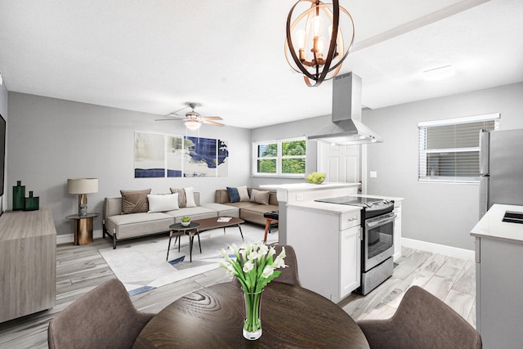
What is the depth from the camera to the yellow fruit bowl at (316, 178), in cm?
348.2
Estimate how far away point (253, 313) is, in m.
0.894
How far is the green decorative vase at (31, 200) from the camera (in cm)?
337.9
